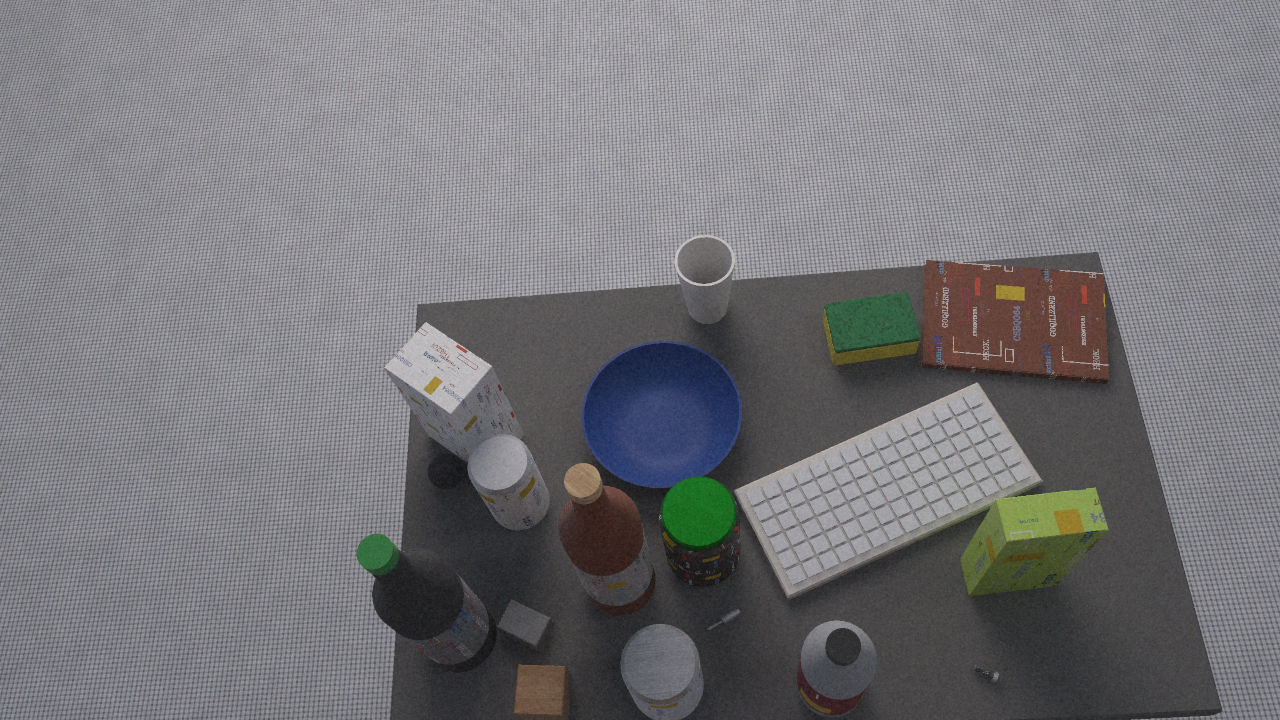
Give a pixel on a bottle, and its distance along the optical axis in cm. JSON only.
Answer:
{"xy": [428, 604], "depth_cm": 95.2}

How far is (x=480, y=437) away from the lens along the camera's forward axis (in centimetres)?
115.1

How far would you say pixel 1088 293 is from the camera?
1.251 metres

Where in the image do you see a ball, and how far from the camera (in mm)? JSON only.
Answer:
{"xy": [445, 471], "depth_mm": 1192}

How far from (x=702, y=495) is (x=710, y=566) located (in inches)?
3.07

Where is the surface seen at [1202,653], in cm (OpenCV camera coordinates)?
(55.6, 29.0, 107.3)

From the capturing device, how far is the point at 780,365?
1257 millimetres

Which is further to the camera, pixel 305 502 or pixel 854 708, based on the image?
pixel 305 502

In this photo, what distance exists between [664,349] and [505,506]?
26.6 cm

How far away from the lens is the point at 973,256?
2069mm

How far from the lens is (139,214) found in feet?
7.519

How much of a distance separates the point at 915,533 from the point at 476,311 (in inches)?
22.68

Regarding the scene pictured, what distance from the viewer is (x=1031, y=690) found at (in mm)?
1072

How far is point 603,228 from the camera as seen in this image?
2.173m

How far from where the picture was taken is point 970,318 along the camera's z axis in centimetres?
125.0

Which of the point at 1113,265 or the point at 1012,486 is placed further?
the point at 1113,265

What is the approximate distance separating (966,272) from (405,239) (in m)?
1.271

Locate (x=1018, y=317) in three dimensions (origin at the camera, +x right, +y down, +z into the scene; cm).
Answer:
(43.4, -4.9, 124.5)

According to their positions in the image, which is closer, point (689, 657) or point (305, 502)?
point (689, 657)
